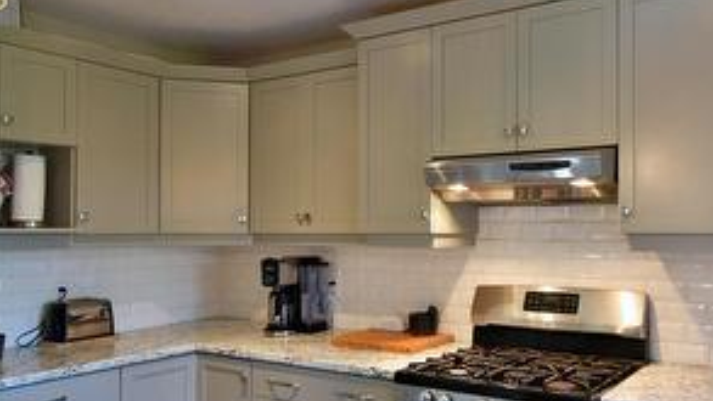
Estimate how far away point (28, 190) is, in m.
2.828
